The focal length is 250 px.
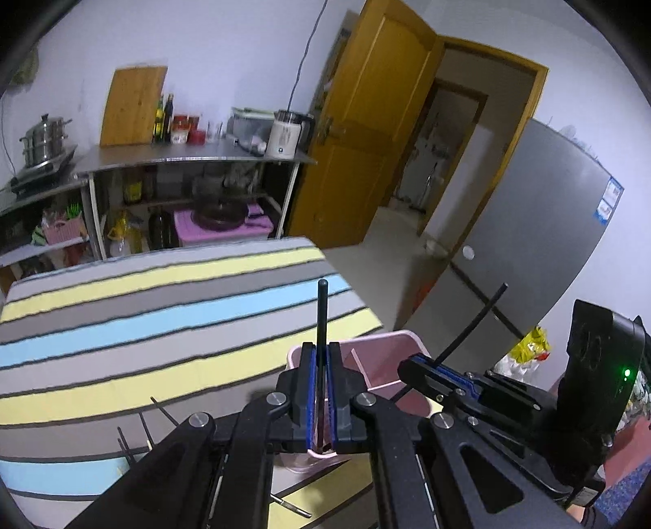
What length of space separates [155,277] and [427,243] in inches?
107.96

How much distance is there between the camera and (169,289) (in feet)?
1.219

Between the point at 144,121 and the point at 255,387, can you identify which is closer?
the point at 255,387

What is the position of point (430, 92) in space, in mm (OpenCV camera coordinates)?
(1360, -2410, 2228)

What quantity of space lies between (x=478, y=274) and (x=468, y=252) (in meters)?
0.105

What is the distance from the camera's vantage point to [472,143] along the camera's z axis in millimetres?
2045

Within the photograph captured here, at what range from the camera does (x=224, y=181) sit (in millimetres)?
1310

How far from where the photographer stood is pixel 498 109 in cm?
163.9

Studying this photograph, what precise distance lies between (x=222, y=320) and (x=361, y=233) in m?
1.886

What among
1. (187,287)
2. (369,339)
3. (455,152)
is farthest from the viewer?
(455,152)

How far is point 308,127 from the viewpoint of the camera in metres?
1.069

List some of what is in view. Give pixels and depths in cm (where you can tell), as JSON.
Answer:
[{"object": "black chopstick", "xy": [322, 313]}, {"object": "wooden door", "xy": [366, 134], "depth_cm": 137.3}, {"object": "striped cloth", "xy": [163, 326], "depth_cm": 31.8}, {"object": "pink divided holder", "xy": [393, 346], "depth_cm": 26.9}, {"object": "fridge", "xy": [541, 228]}]

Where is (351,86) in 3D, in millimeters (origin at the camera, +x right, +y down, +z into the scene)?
(163, -1094, 1059)

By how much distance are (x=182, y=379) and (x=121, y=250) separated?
117.4 cm

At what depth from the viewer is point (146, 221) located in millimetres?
1190

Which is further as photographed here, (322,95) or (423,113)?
(423,113)

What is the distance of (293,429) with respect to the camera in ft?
0.235

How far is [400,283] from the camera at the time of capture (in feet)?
6.449
